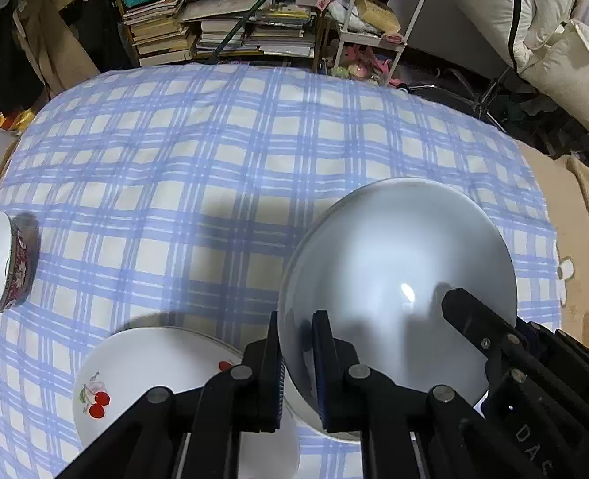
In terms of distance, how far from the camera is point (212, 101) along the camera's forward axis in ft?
0.926

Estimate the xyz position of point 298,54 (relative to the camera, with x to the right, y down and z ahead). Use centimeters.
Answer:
(0.9, -65.4, 80.4)

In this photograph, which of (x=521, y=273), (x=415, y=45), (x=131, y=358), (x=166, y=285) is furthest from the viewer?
(x=415, y=45)

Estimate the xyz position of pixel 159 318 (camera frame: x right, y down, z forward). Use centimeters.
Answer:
(-11.3, 6.5, 20.1)

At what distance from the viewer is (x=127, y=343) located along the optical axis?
0.165 m

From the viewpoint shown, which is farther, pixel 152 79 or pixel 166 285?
pixel 152 79

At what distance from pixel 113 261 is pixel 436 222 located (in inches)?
10.04

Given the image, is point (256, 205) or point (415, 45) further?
point (415, 45)

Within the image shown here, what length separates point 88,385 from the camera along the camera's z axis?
5.92 inches

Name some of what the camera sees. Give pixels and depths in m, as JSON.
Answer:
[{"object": "cherry plate", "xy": [162, 373], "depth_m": 0.182}, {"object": "big white bowl", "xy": [397, 280], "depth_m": 0.142}]

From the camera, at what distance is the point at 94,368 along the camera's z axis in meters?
0.156

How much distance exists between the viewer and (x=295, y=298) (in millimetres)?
105

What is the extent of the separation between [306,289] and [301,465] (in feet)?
0.590

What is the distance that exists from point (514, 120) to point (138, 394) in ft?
5.399

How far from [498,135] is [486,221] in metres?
0.371

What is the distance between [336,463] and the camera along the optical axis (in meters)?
0.178

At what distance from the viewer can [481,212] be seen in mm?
106

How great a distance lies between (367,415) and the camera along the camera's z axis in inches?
2.33
